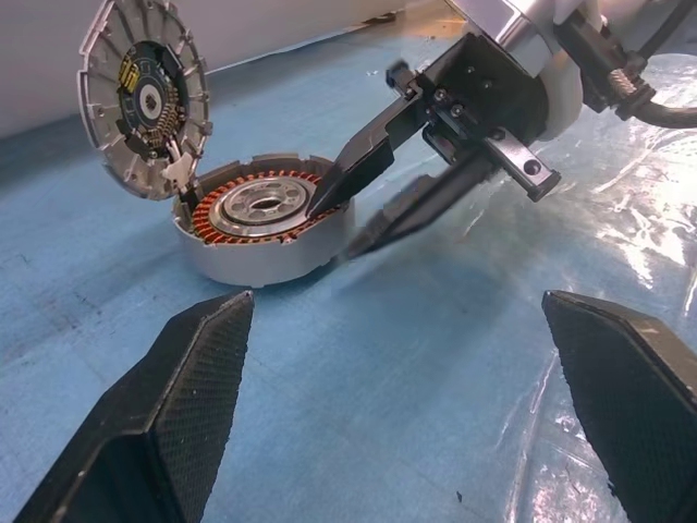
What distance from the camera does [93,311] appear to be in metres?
0.221

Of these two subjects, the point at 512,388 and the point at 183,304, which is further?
the point at 183,304

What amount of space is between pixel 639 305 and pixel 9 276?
339 mm

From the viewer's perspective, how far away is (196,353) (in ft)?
0.240

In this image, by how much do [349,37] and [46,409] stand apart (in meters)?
0.706

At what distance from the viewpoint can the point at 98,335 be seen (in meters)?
0.206

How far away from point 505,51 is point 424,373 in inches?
4.68

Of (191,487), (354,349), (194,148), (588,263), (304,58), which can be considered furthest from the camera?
(304,58)

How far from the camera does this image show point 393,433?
0.149 metres

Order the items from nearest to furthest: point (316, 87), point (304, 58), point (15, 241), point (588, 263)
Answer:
point (588, 263), point (15, 241), point (316, 87), point (304, 58)

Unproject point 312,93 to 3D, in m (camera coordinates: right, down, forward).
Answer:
(-0.043, -0.195, 0.485)

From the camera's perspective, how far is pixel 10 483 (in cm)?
15.1

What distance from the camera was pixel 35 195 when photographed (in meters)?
0.344

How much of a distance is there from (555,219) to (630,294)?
6.6 cm

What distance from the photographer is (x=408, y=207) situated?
190mm

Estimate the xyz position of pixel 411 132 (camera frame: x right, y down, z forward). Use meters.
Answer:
(0.029, -0.063, 0.204)

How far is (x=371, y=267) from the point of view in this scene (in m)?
0.223

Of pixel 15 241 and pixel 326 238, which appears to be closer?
pixel 326 238

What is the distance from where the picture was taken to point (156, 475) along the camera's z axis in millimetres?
61

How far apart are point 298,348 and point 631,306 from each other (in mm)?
145

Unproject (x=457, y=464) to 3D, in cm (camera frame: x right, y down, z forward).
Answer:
(3.5, 6.5, 13.8)

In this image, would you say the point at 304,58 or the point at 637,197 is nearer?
the point at 637,197

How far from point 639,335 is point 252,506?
12.1 centimetres
